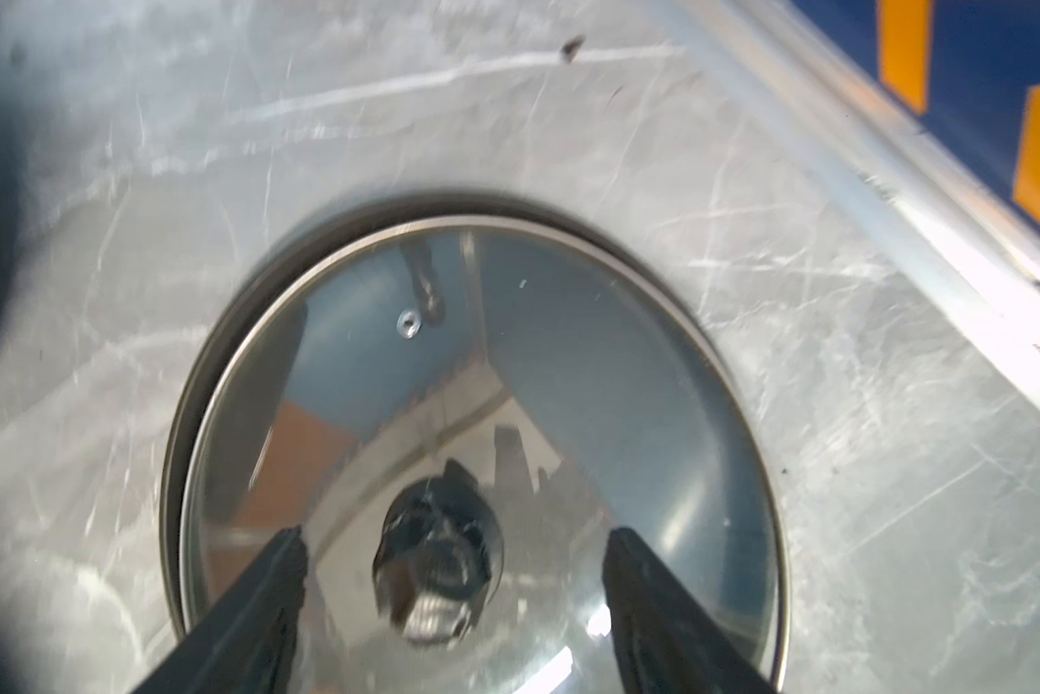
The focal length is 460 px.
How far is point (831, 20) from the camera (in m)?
0.25
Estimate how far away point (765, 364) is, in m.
0.20
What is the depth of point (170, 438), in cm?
21.5
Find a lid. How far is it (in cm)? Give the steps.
Pixel: (471, 401)
Opposite edges: (167, 466), (759, 459)
Span in pixels = sqrt((759 - 167)^2 + (466 - 459)^2) = 592 px
Real span: about 25.9 cm
Depth = focal length * real span / span in pixels = 460 * 25.9 / 592 = 20.1 cm
